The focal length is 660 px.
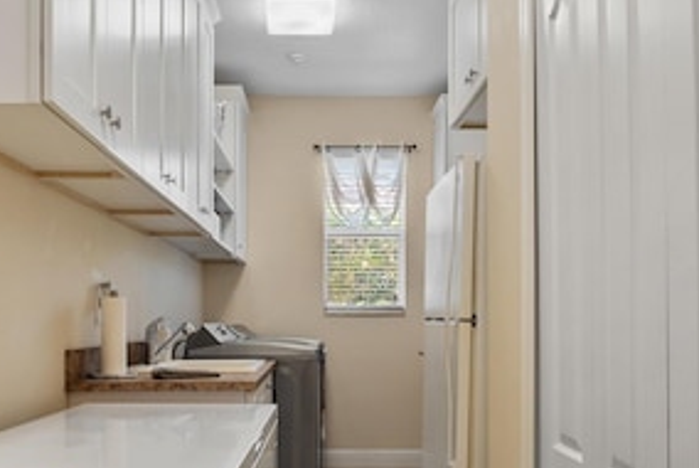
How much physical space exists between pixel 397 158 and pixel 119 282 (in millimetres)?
2859

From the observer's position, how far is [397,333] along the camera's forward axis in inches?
197

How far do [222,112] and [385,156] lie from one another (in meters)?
1.42

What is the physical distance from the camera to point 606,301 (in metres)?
1.38

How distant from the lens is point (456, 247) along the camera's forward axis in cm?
230

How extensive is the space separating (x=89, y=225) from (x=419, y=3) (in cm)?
221

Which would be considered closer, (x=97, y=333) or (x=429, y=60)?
(x=97, y=333)

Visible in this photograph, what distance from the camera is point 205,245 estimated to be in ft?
12.6

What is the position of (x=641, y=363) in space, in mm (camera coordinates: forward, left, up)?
(1220, -534, -244)

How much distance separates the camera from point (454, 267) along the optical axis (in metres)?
2.35

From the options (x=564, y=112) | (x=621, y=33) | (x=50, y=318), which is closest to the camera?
(x=621, y=33)

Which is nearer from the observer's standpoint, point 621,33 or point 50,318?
point 621,33

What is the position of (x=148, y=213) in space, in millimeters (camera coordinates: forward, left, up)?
(2515, 782, 72)

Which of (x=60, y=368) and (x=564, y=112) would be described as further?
(x=60, y=368)

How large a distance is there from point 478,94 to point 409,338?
111 inches

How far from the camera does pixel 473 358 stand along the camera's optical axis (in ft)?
7.21

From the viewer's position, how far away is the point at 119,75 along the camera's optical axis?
5.51 ft

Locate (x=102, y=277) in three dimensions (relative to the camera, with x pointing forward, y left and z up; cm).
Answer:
(245, 95, -17)

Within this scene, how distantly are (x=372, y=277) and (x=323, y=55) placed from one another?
5.51 ft

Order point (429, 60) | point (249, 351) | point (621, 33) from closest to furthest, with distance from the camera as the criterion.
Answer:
point (621, 33)
point (249, 351)
point (429, 60)

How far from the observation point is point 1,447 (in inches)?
51.7

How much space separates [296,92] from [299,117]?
19 cm

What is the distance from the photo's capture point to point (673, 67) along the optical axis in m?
1.16
